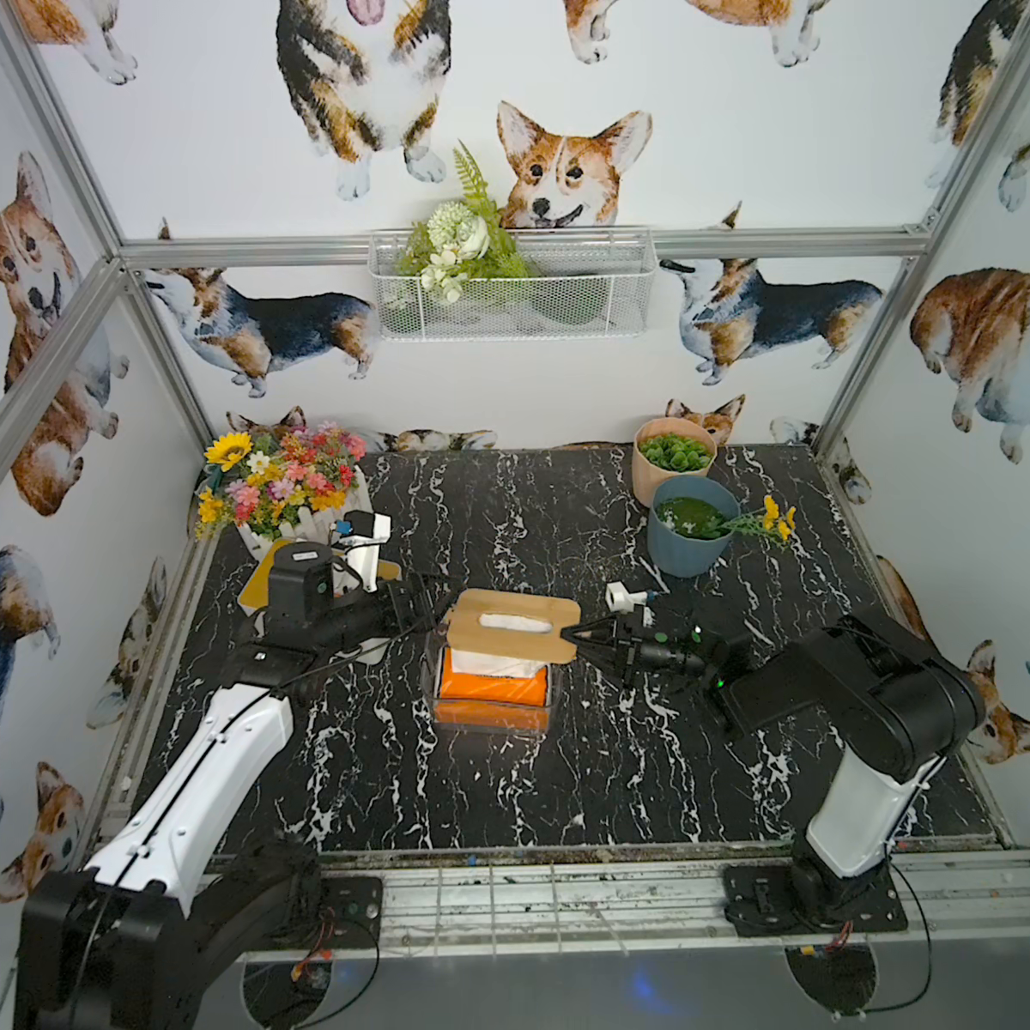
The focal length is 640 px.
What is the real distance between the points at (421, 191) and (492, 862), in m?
0.896
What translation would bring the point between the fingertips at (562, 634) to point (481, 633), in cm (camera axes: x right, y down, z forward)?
-10.6, 0.0, 0.5
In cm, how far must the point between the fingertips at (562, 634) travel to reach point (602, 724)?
16.1
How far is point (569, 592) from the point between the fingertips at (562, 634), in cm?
19.9
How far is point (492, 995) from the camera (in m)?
0.716
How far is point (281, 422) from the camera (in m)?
1.219
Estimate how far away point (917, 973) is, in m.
0.715
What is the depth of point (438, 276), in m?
0.819
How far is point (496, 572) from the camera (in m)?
1.060
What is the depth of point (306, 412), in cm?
120.4
